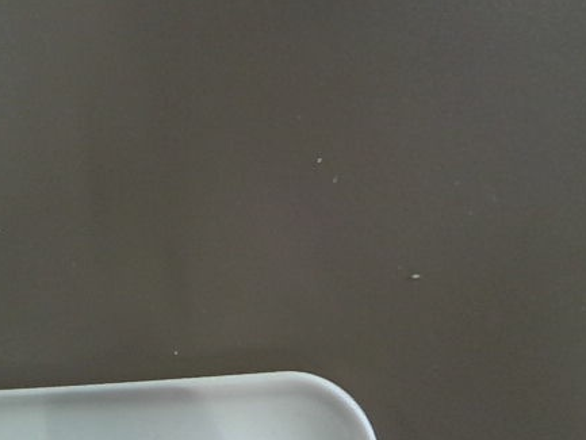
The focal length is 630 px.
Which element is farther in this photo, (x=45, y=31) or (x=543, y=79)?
(x=45, y=31)

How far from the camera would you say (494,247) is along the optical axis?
0.24 metres

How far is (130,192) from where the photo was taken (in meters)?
0.28

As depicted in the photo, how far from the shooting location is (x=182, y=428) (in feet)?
0.89

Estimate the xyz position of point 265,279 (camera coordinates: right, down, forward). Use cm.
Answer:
(-1.1, 2.5, 26.3)

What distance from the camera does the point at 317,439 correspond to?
25.4cm

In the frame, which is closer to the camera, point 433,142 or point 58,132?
point 433,142

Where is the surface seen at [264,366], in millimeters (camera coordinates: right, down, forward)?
(-12, 61, 262)

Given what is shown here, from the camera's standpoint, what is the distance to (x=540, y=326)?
23.3 centimetres

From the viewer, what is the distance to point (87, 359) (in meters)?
0.28

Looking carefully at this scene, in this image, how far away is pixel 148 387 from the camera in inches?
10.71

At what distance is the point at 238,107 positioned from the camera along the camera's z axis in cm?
26.9

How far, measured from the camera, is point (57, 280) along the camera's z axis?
291 mm

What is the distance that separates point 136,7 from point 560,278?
21.4cm

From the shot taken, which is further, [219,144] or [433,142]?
[219,144]

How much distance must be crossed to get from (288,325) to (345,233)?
45 mm

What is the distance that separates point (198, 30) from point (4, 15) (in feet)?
0.34

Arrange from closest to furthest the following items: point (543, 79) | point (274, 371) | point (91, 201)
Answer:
point (543, 79), point (274, 371), point (91, 201)

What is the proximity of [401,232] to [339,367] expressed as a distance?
0.06m

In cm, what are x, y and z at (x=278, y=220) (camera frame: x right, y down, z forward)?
(-0.6, 0.0, 26.3)

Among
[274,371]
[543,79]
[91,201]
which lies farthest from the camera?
[91,201]

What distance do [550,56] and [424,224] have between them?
0.257ft

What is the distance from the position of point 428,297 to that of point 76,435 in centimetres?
17.1
